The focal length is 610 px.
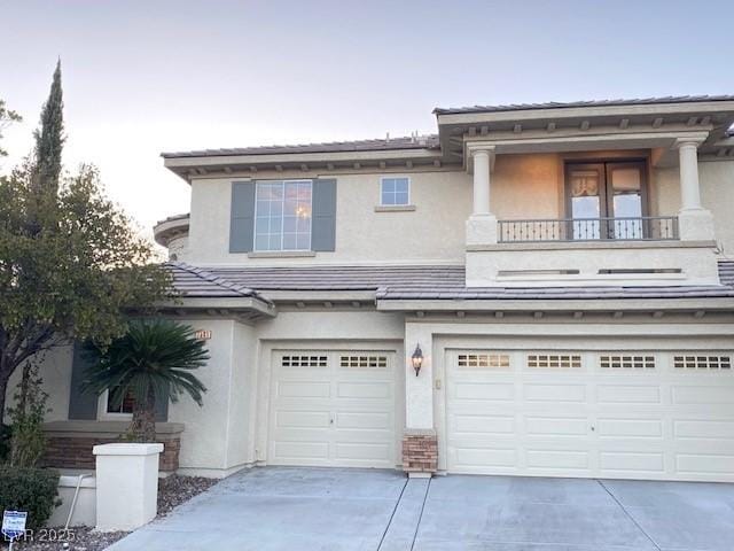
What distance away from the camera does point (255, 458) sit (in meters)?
11.8

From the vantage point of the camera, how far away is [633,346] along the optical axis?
10992 mm

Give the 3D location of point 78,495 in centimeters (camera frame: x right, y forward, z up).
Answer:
(-389, 820, -296)

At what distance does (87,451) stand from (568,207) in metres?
10.5

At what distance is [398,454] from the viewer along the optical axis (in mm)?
11602

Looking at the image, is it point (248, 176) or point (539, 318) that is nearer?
point (539, 318)

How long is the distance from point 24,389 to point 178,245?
806 cm

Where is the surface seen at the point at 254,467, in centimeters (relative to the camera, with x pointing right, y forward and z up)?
(-215, 1157, -365)

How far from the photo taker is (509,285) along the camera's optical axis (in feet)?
38.3

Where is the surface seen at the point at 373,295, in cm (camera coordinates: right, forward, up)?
(12, 1154, -38)

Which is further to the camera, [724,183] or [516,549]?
[724,183]

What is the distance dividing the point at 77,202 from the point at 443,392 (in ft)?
22.7

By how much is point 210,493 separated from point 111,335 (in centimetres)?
287

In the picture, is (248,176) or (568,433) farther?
(248,176)

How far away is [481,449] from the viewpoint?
36.1 feet

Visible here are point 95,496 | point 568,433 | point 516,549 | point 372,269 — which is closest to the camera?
point 516,549

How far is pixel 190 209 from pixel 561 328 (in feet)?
28.8

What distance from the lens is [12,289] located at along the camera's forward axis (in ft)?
27.5

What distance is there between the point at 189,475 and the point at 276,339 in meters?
3.00

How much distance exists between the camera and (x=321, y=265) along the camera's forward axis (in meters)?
13.5

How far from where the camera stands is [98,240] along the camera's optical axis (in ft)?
30.1

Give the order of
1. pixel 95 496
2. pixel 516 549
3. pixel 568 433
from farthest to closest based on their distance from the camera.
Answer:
pixel 568 433 > pixel 95 496 > pixel 516 549

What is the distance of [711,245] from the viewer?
1139 cm
